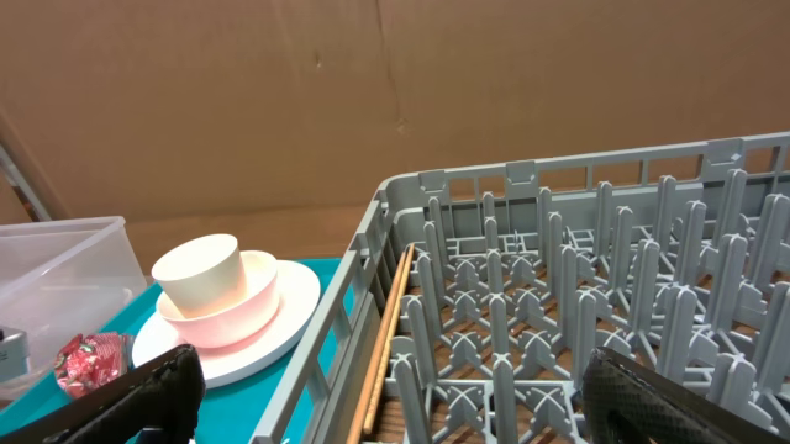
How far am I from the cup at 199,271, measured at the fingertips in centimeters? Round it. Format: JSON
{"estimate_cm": 31}
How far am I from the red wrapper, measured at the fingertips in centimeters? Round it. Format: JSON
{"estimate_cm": 41}
